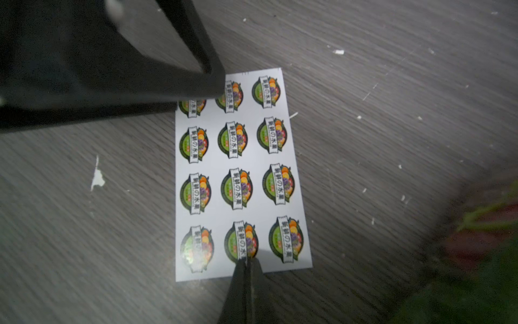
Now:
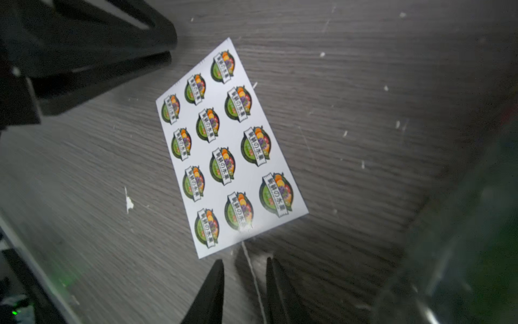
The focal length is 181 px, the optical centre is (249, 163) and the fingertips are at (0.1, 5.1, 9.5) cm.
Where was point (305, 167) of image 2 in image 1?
[325, 207]
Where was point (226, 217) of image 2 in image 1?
[225, 244]
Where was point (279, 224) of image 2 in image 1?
[282, 270]
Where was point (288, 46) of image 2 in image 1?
[333, 96]
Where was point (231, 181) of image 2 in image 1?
[242, 209]
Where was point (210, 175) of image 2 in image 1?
[219, 192]
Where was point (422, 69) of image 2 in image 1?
[425, 163]
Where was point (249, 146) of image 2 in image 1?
[272, 181]
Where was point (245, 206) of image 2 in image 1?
[251, 240]
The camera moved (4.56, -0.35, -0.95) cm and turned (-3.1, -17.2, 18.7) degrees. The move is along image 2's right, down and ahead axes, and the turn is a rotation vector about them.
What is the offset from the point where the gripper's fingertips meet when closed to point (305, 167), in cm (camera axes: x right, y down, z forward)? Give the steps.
Match in image 1: (325, 207)
Lens distortion: small
Without the rotation = (325, 207) rotated by (3.1, 17.2, -18.7) degrees = (410, 163)
Shift in x = 410 - 305 = 105 px
Pixels from centre = 410 - 249 = 161 px
Depth = (focal length · move right - pixels from centre · move ahead) / shift = (181 · 4.56 - 161 · (-0.95)) / 105 = (825.36 - (-152.95)) / 105 = 978.31 / 105 = 9.3 cm
Right of the camera = (x - centre x) · depth / focal length = (305 - 249) · 9.3 / 181 = 2.9 cm
Down from the camera = (y - centre y) · depth / focal length = (167 - 163) · 9.3 / 181 = 0.2 cm
From the fingertips = (right, down, depth) - fingertips = (2.9, 0.2, 9.3) - (0.1, 5.1, 9.5) = (2.8, -4.9, -0.2) cm
If I closed now, would that point be between the fingertips? no
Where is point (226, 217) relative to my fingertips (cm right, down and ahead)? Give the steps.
Match in image 1: (225, 244)
Lens distortion: small
Without the rotation = (225, 244) rotated by (3.1, 17.2, -18.7) degrees = (305, 229)
Shift in x = 305 - 226 = 79 px
Pixels from centre = 305 - 249 = 56 px
Depth = (focal length · move right - pixels from centre · move ahead) / shift = (181 · 4.56 - 56 · (-0.95)) / 79 = (825.36 - (-53.2)) / 79 = 878.56 / 79 = 11.1 cm
Right of the camera ≈ -1.4 cm
Down from the camera ≈ 3.1 cm
From the fingertips = (right, down, depth) - fingertips = (-1.4, 3.1, 11.1) - (0.1, 5.1, 9.5) = (-1.5, -2.0, 1.6) cm
If I closed now, would that point be between the fingertips? no
